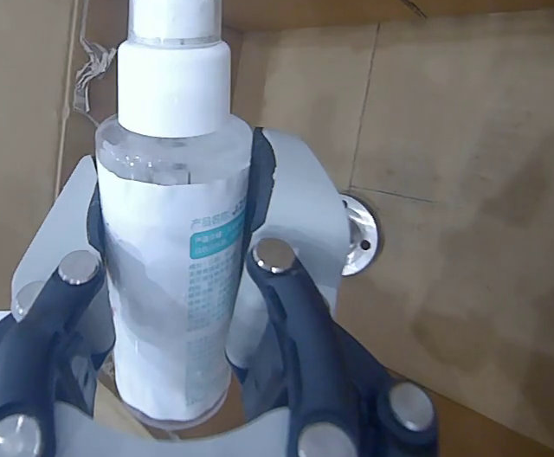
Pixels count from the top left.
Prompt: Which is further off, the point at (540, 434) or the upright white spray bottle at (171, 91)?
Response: Of the point at (540, 434) and the upright white spray bottle at (171, 91), the more remote from the camera is the point at (540, 434).

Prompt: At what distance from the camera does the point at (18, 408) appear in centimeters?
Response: The distance from the camera to the point at (18, 408) comes out to 5.9 cm.

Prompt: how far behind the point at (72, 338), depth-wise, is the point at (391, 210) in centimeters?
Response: The front-to-back separation from the point at (72, 338) back to the point at (391, 210) is 21.0 cm.

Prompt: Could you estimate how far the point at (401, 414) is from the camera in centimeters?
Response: The estimated depth of the point at (401, 414) from the camera is 7.6 cm.

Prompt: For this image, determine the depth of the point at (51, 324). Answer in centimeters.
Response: The range from the camera to the point at (51, 324) is 7.1 cm.

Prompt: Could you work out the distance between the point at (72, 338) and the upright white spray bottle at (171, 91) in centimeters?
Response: Between the point at (72, 338) and the upright white spray bottle at (171, 91), the distance is 5.4 cm.

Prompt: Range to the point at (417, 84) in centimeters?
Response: The camera is separated from the point at (417, 84) by 26.8 cm.

